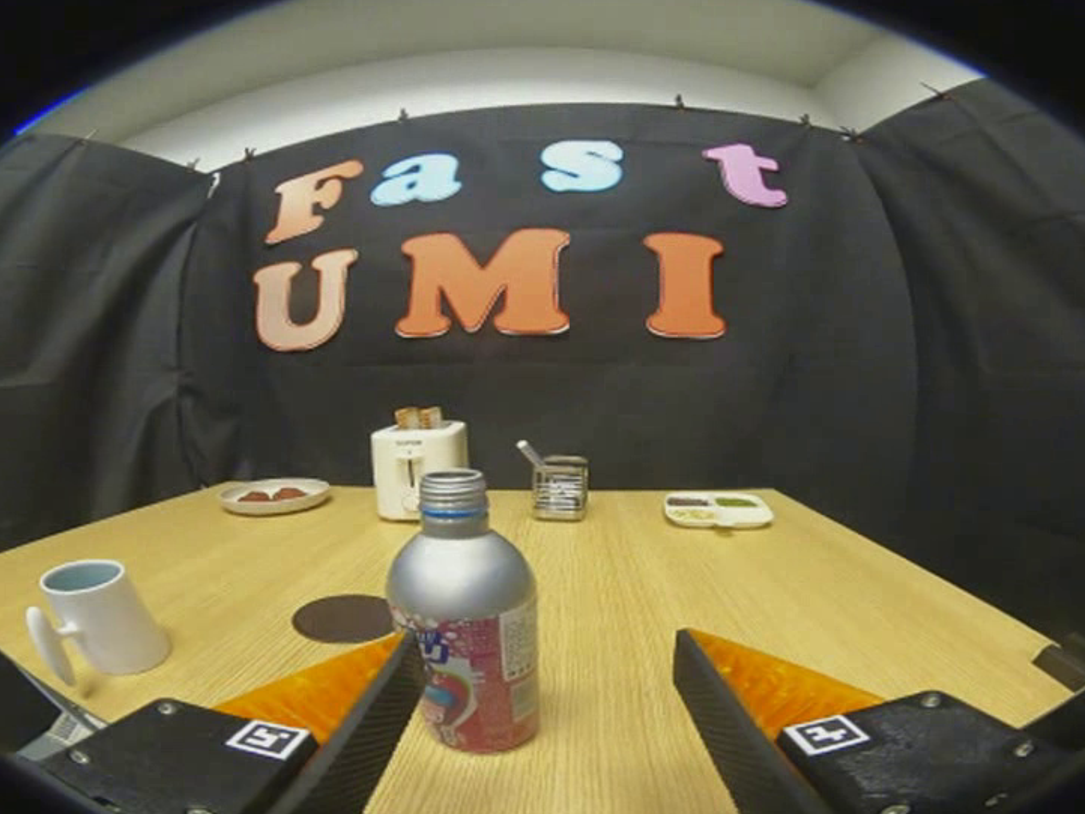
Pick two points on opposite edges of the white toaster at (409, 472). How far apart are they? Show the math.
Real span: about 14.8 cm
Edge pixels: (375, 476), (467, 466)
Apparent span = sqrt((467 - 375)^2 + (476 - 466)^2) = 93 px
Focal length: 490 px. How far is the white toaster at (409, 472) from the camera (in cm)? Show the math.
Depth = focal length * real span / apparent span = 490 * 14.8 / 93 = 78.0 cm
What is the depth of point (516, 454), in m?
0.974
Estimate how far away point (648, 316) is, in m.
0.900
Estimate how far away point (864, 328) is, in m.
0.802
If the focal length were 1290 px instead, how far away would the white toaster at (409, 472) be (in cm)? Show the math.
Depth = focal length * real span / apparent span = 1290 * 14.8 / 93 = 205.3 cm
